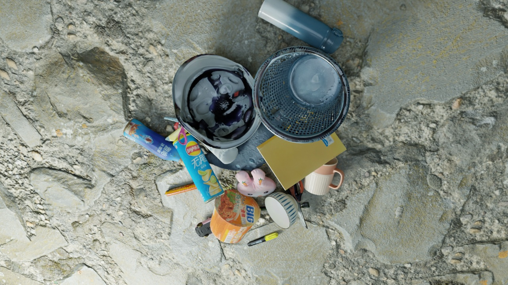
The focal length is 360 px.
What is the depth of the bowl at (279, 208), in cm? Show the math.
Edge pixels: (282, 192), (282, 228)
True size ≈ 11.2 cm
Apparent size = 228 - 192 = 36 px
Depth = focal length · true size / apparent size = 360 · 11.2 / 36 = 112.0 cm
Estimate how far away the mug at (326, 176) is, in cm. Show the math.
Edge pixels: (308, 191), (341, 170)
True size ≈ 11.6 cm
Apparent size = √((341 - 308)² + (191 - 170)²) = 39 px
Depth = focal length · true size / apparent size = 360 · 11.6 / 39 = 107.1 cm
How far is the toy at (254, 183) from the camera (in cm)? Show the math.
Edge pixels: (237, 185), (276, 185)
True size ≈ 12.0 cm
Apparent size = 276 - 237 = 39 px
Depth = focal length · true size / apparent size = 360 · 12.0 / 39 = 110.8 cm
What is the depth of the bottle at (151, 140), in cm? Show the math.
Edge pixels: (126, 125), (180, 157)
True size ≈ 20.0 cm
Apparent size = √((180 - 126)² + (157 - 125)²) = 63 px
Depth = focal length · true size / apparent size = 360 · 20.0 / 63 = 114.3 cm
